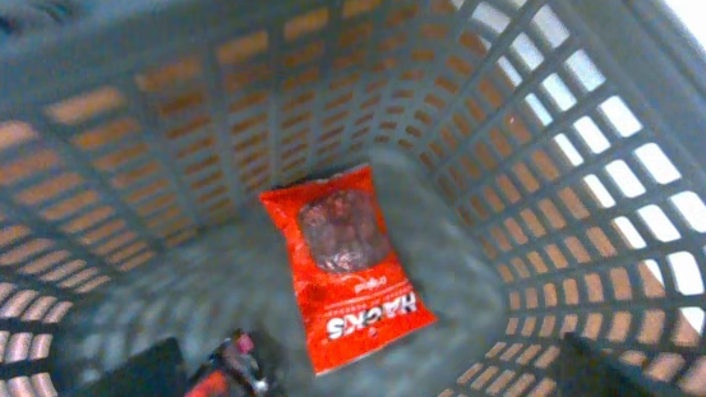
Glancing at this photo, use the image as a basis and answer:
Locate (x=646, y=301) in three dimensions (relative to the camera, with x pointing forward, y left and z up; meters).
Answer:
(0.271, -0.202, -0.071)

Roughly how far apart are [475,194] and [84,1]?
1.068 ft

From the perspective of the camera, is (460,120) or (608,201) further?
(460,120)

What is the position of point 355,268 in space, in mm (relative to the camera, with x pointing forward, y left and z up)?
(365, -3, -62)

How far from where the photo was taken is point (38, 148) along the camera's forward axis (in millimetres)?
196

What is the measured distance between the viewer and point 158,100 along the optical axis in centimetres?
21.5

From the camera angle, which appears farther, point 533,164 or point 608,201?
point 533,164

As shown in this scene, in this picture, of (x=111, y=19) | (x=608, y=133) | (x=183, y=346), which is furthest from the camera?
(x=183, y=346)

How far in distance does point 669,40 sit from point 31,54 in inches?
11.77

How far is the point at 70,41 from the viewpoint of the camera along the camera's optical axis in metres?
0.16

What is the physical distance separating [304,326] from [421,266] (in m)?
0.13

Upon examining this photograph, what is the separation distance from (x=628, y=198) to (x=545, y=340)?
13.3cm

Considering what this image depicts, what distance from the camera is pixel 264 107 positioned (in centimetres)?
27.2

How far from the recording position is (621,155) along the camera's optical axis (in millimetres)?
260

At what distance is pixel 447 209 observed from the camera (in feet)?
1.42

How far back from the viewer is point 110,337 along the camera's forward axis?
0.34 metres

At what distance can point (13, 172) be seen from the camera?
0.20 m

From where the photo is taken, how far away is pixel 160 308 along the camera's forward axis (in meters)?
0.35

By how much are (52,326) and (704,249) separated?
17.57 inches

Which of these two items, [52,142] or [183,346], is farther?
[183,346]

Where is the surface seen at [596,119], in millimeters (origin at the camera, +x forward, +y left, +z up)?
(264, -160, 52)

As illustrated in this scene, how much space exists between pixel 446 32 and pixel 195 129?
19.4cm

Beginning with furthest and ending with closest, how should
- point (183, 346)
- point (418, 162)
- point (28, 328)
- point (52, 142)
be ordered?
point (418, 162) > point (183, 346) > point (28, 328) > point (52, 142)
